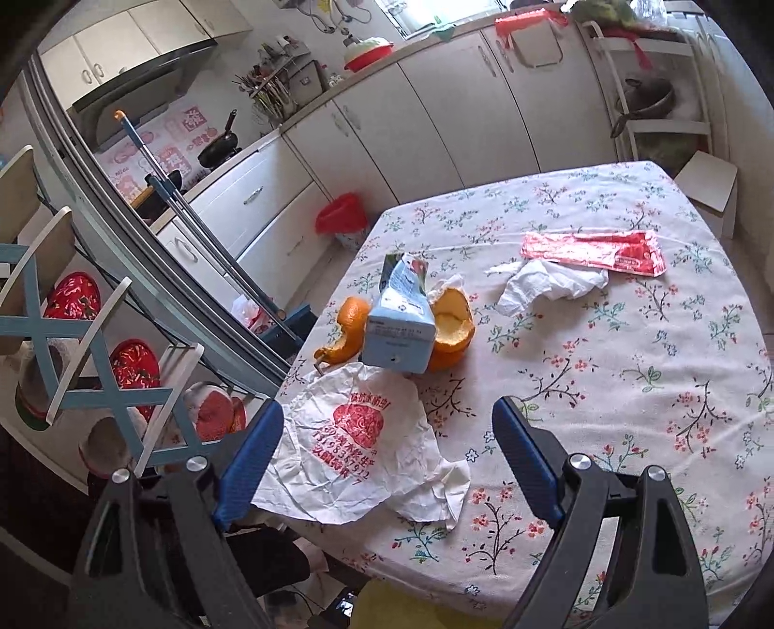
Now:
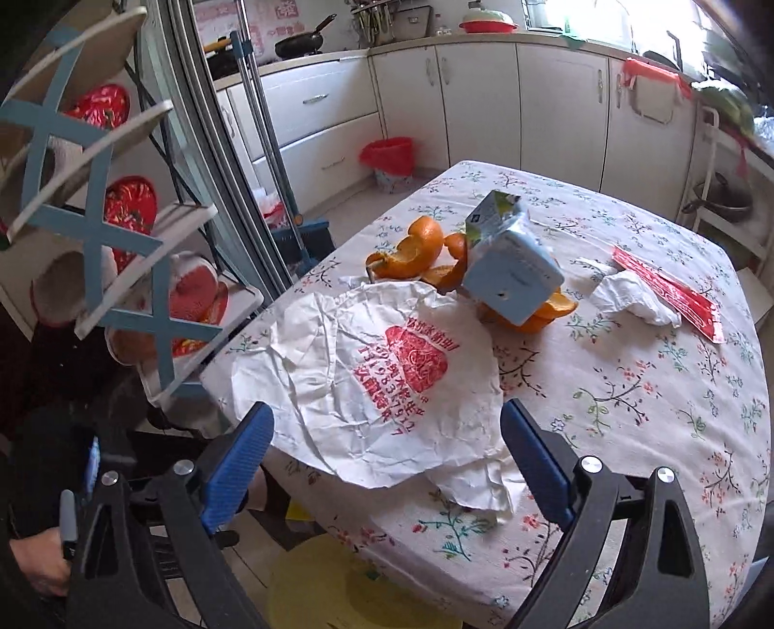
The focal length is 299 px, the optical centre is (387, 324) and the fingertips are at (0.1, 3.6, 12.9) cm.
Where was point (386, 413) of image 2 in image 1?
[344, 472]
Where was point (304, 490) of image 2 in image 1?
[320, 538]
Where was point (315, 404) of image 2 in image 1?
[294, 479]
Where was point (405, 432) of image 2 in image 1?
[363, 480]
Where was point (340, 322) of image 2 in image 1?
[296, 420]
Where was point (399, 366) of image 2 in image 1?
[346, 435]
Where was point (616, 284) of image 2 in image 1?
[519, 283]
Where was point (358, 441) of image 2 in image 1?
[327, 495]
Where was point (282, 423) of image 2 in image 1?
[276, 498]
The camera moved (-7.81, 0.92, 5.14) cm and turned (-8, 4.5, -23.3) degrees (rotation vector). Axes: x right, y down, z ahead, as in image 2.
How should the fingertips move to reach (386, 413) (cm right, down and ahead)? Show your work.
Same point in image 1: (344, 472)
Lens distortion: too large to triangulate
Depth ≈ 14.6 cm
Right of the camera ≈ 0.0 cm
Down from the camera ≈ 4.5 cm
From the fingertips = (right, down, depth) - fingertips = (0.0, 4.5, 14.6) - (0.1, 3.6, 12.9) = (-0.1, 0.9, 1.7) cm
Between the fingers? maybe
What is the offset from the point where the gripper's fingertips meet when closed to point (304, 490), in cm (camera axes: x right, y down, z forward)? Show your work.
Same point in image 1: (320, 538)
Lens distortion: too large to triangulate
Depth ≈ 15.1 cm
Right of the camera ≈ -4.9 cm
Down from the camera ≈ 9.8 cm
From the fingertips = (right, down, depth) - fingertips = (-4.9, 9.8, 15.1) - (0.1, 3.6, 12.9) = (-5.0, 6.2, 2.2) cm
Between the fingers? no
